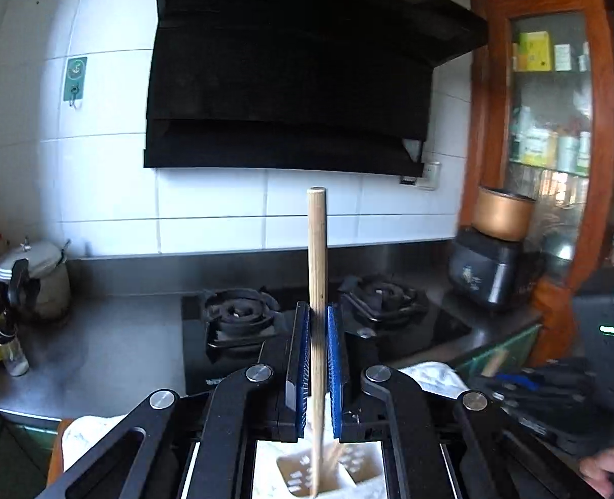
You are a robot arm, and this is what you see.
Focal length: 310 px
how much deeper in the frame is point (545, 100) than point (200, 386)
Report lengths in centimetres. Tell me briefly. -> About 27.8 cm further away.
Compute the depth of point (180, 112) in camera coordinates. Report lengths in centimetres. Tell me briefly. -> That's 69.4 cm.
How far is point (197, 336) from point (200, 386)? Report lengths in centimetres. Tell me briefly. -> That's roughly 17.7 cm.
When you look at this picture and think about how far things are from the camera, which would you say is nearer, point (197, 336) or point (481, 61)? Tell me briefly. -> It's point (197, 336).
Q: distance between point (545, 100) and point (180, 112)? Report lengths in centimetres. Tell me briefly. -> I'd say 125.0 cm.
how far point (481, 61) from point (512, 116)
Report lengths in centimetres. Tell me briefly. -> Roughly 27.7 cm in a straight line.
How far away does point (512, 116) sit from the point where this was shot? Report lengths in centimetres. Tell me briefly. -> Point (512, 116) sits about 98.3 cm away.
